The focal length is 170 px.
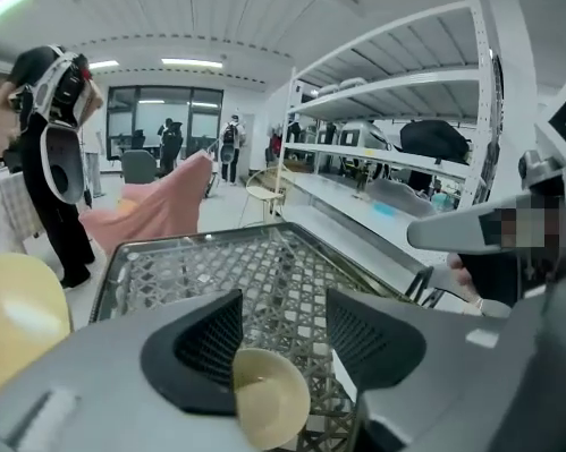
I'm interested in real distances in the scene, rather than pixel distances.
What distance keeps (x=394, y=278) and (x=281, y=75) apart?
176.87 inches

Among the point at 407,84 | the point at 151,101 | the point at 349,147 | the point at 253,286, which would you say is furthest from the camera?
the point at 151,101

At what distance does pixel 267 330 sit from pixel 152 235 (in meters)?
0.77

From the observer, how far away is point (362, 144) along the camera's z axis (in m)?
1.11

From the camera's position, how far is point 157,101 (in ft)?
10.23

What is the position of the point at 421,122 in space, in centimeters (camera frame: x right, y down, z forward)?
(69.2, -49.2, 60.9)

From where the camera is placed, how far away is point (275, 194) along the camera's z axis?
179.7 centimetres

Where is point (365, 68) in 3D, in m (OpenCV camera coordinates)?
(0.753, -1.381, 1.047)

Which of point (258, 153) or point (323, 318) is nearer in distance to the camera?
point (323, 318)

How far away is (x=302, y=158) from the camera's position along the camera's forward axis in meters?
4.96

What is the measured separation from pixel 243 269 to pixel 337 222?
1.76 m

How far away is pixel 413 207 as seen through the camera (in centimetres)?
117.4

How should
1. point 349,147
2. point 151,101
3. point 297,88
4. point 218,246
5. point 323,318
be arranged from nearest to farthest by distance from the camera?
point 323,318
point 218,246
point 349,147
point 151,101
point 297,88

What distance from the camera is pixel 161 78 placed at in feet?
9.18

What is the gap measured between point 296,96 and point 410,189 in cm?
460.3

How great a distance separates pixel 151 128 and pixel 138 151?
321.3 cm

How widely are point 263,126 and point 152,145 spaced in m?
3.15

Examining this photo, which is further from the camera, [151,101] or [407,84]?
[151,101]

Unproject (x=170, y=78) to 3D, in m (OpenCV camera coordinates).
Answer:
(-2.899, -3.706, 2.886)

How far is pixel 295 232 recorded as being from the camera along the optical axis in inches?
24.62

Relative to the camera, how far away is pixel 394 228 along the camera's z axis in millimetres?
933

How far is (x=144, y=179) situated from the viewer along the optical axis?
63.94 inches

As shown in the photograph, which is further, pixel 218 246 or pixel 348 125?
pixel 348 125
